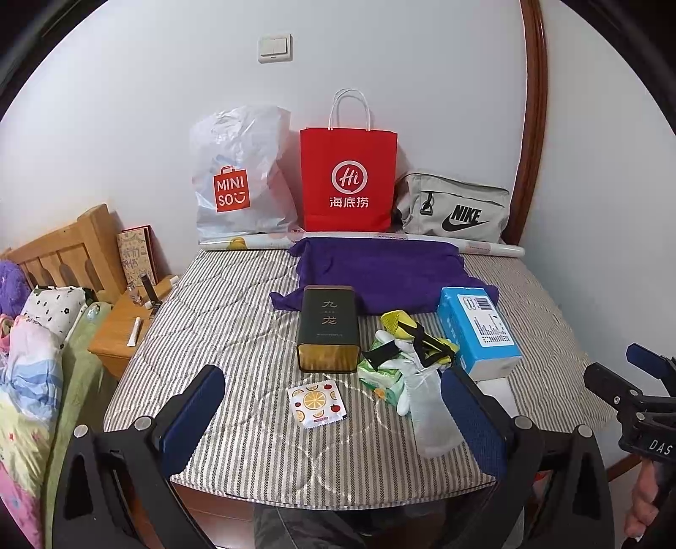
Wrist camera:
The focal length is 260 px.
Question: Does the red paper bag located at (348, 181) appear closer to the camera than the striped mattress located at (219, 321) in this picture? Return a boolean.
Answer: false

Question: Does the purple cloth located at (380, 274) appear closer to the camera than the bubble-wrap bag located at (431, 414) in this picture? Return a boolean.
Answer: false

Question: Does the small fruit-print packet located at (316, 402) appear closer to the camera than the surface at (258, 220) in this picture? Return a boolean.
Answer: true

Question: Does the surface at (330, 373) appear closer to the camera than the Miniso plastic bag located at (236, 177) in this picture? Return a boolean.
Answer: true

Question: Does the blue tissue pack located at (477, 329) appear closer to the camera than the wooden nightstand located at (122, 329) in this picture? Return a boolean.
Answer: true

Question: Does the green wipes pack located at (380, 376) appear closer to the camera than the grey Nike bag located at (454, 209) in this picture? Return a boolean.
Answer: true

